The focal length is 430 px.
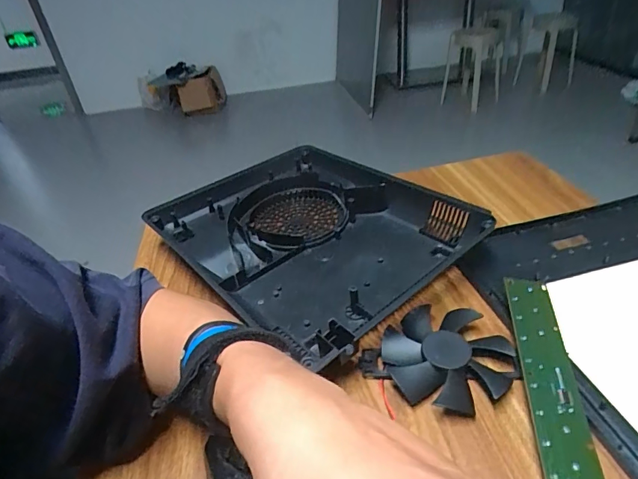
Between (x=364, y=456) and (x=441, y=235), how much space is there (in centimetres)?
37.5

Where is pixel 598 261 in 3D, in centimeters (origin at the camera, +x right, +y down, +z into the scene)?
(29.0, 2.3, 44.6)

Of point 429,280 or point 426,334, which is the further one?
point 429,280

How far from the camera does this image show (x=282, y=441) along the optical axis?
0.16 metres

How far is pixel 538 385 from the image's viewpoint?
325 mm

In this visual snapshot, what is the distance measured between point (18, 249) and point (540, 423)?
369mm

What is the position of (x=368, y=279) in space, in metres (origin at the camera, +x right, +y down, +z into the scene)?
(0.052, 0.042, 0.455)

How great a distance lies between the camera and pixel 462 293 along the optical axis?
439 mm

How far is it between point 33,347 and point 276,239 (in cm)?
29.6

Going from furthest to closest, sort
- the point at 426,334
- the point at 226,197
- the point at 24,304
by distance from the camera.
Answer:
the point at 226,197
the point at 426,334
the point at 24,304

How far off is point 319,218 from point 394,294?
17.3 cm

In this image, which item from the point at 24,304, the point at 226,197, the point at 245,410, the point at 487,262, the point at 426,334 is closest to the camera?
the point at 245,410

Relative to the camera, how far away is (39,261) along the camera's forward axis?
26.8 cm

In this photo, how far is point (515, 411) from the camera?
1.091 feet

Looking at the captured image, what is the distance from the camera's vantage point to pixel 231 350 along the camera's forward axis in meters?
0.22

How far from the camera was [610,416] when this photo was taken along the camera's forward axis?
31.4cm

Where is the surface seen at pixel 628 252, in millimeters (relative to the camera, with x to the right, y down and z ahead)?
(334, 14, 462)

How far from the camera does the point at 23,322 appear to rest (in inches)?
9.71

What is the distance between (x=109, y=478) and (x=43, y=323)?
147 mm

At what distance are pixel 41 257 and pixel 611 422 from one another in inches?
16.00

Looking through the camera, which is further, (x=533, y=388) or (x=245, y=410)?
(x=533, y=388)

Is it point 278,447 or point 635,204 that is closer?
point 278,447

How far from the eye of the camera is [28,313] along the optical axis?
9.76 inches
